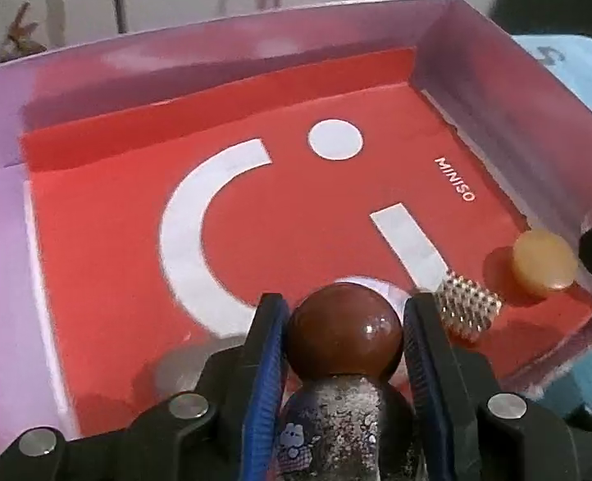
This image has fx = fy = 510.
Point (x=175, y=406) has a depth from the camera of 83 mm.
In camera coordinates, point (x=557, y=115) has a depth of 258 mm.
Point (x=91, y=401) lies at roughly 195 mm from the camera.
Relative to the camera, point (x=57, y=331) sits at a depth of 213 mm.
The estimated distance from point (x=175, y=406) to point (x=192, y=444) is 8 mm.
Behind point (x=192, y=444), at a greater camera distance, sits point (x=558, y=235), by 192 mm.
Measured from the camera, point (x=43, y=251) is 235 mm away.
